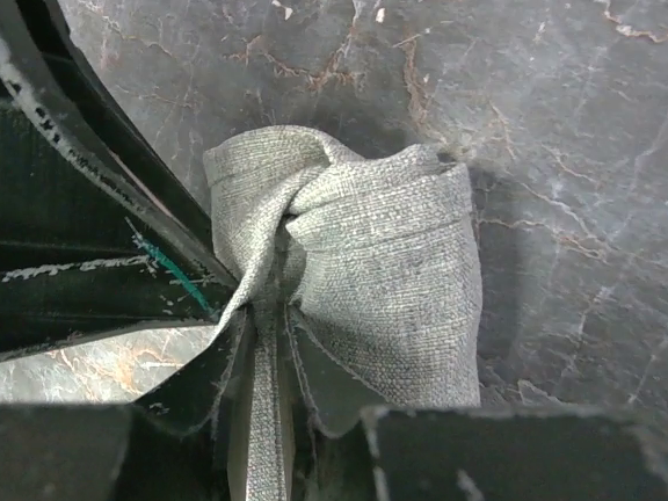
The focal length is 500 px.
**Question:** In this photo, does the surface at (36, 56) lie less than 20 cm from the point the shot was taken from? Return a boolean.
**Answer:** true

**Question:** What is the depth value of the surface at (122, 5)?
**Answer:** 19.0 cm

**Question:** Estimate, in the real 3D scene, the distance from the surface at (406, 239) to the surface at (36, 56).
**Answer:** 8.9 cm

**Question:** Roughly how far is the surface at (433, 152) from the surface at (226, 299) in the actual scene?
**Answer:** 6.9 cm

**Question:** How far does the surface at (226, 299) lie from the point of view of this shot?
**Answer:** 14.2 cm

**Question:** What is the distance between the camera and the surface at (433, 152)?
**Answer:** 13.0 cm

